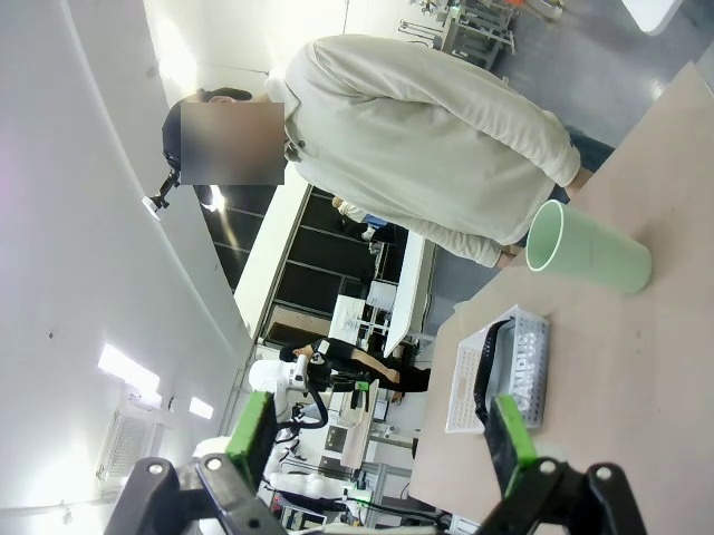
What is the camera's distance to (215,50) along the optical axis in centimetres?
372.5

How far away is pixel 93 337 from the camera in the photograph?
1998 millimetres

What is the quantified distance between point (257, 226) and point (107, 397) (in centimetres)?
363.4

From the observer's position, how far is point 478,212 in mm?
823

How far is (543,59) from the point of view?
2649 mm

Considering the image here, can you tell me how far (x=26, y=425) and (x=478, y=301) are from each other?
2.13 m

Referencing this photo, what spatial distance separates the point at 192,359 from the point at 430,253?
256.0cm

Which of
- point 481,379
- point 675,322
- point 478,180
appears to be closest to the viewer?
point 675,322

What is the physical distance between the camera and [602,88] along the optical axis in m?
1.75

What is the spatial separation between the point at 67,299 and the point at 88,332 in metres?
0.30

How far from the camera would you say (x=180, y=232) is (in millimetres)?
2886

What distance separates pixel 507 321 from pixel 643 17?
0.61 m

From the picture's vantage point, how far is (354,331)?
518.0 cm

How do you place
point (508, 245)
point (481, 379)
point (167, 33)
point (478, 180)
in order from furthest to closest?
point (167, 33) > point (508, 245) > point (478, 180) > point (481, 379)

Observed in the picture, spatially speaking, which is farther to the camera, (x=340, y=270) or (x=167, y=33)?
(x=340, y=270)

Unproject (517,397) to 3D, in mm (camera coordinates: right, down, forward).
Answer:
(259, 198, 601)

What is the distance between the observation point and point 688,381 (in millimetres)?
308

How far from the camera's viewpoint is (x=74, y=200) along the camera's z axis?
1.64m

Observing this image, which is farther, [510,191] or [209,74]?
[209,74]

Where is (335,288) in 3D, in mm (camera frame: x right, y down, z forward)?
(-327, 187, 5922)

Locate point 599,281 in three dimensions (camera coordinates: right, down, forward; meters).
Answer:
(0.293, 0.007, 0.430)

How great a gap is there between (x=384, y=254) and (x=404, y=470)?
12.264 feet

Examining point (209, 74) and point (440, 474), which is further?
point (209, 74)
